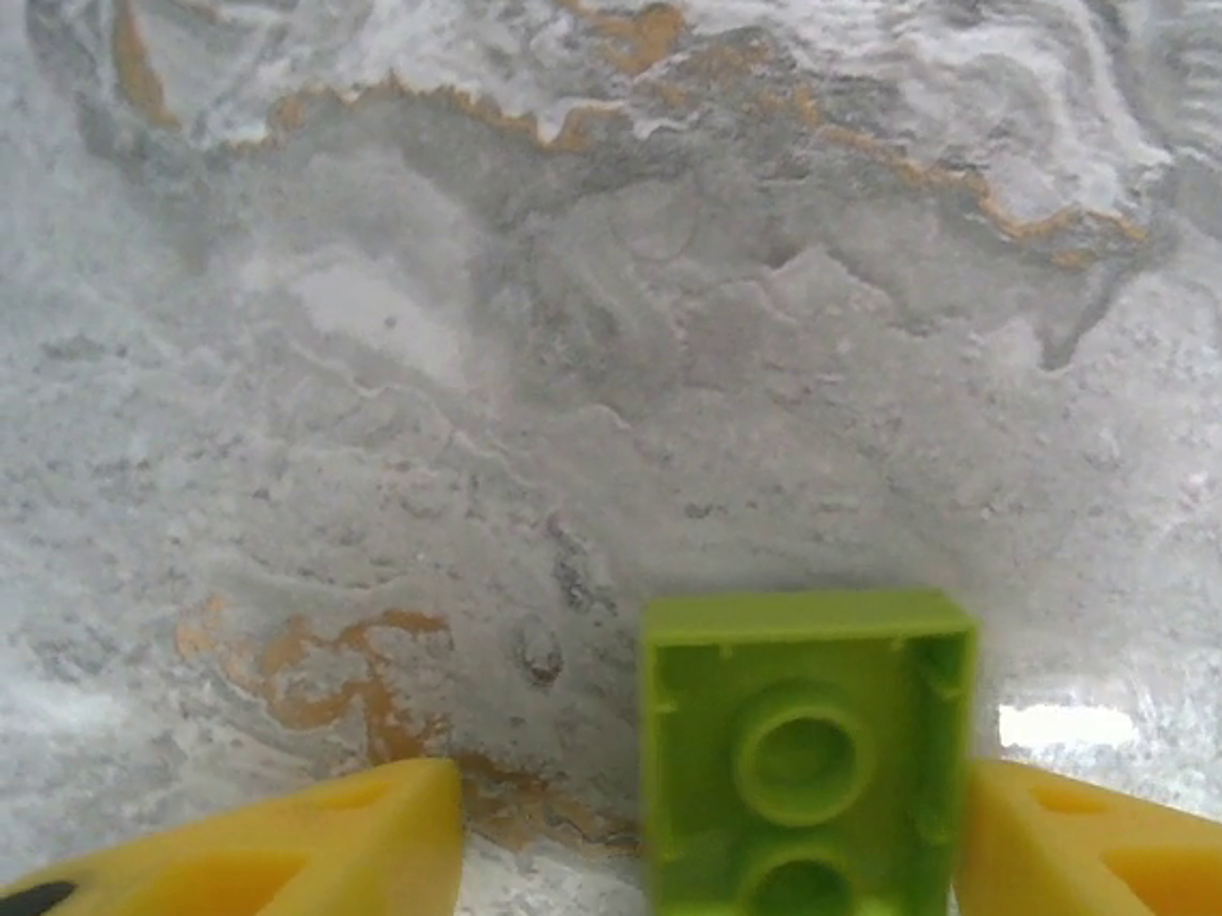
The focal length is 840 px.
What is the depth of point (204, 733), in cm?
8.9
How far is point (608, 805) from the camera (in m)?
0.10
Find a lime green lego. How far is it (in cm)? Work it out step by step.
Location: (805, 715)
Endpoints: (645, 797), (961, 797)
Size in pixels = 961 - 645 = 316 px
True size ~ 3.2 cm
Distance = focal length * true size / size in pixels = 840 * 3.2 / 316 = 8.5 cm
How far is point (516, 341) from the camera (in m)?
0.08
